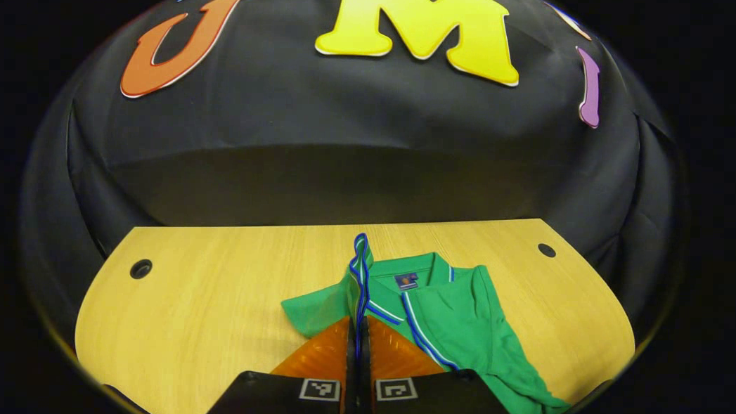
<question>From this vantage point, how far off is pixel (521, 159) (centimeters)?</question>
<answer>37.7 centimeters</answer>
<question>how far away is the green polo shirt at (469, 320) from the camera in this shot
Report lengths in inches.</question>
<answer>8.9 inches</answer>
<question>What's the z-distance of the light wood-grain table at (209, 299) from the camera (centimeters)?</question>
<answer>22.1 centimeters</answer>
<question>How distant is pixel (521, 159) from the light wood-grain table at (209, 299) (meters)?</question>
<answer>0.607 meters</answer>
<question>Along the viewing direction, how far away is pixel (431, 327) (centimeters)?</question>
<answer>21.5 centimeters</answer>
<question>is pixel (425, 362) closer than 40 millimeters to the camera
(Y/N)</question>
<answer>N</answer>
